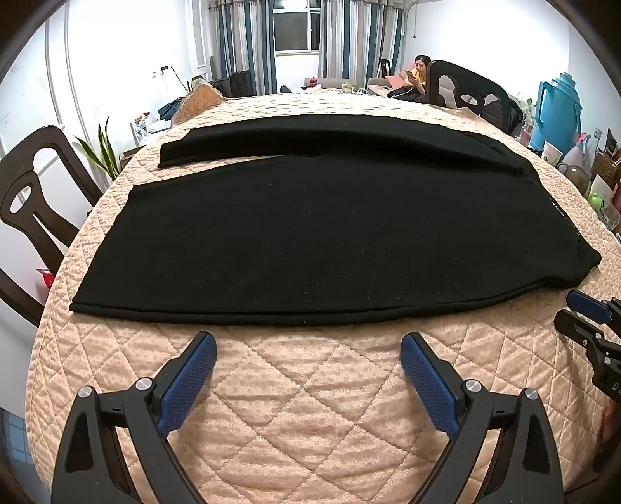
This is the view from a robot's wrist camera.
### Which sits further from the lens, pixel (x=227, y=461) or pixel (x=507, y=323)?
pixel (x=507, y=323)

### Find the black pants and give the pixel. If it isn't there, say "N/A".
(x=310, y=232)

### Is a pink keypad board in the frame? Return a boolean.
False

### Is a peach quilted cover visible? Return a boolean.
True

